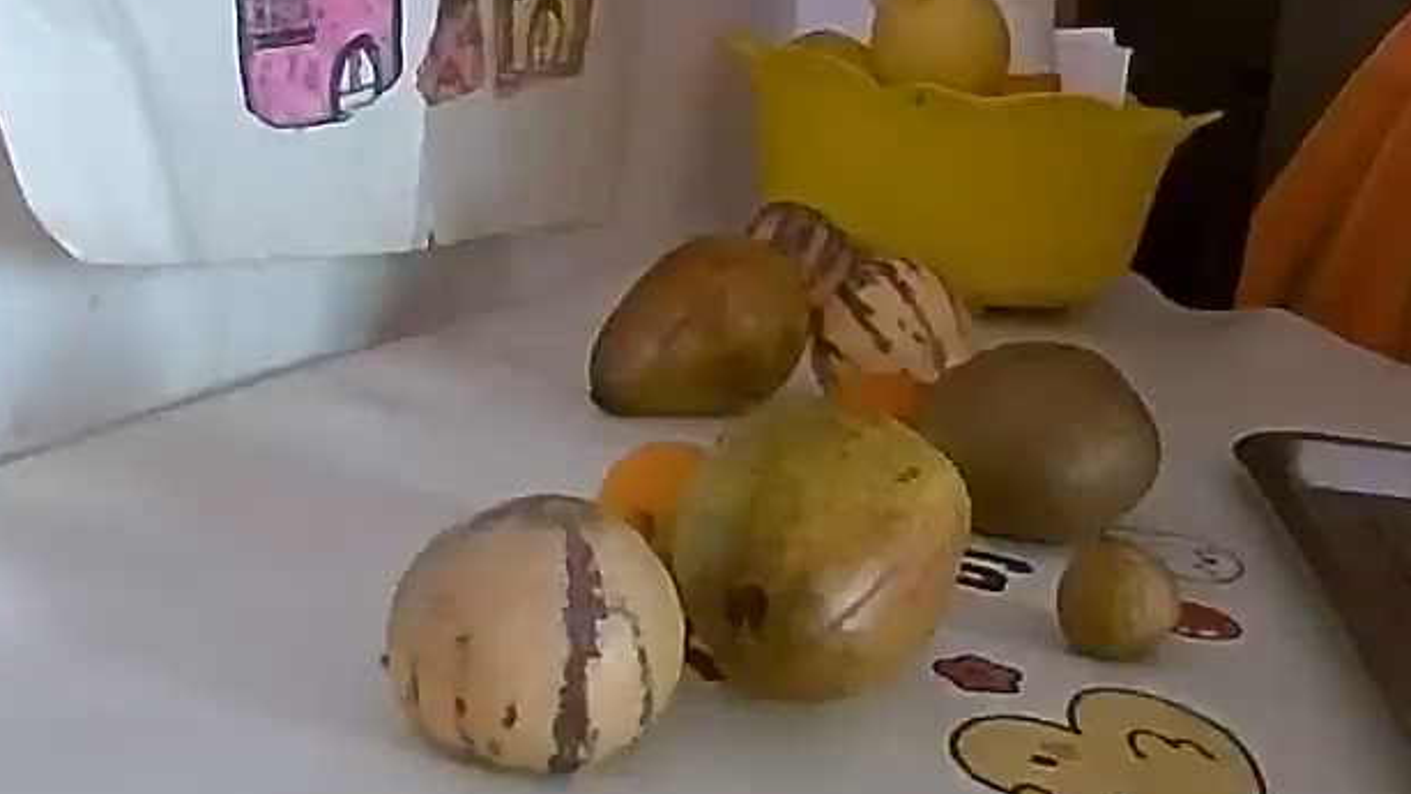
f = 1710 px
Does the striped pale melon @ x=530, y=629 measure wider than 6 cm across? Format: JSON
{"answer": false}
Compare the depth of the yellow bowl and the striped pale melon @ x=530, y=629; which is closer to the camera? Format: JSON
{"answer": "striped pale melon"}
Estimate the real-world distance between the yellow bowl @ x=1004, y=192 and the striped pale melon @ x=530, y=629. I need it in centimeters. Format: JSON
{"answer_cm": 47.1}
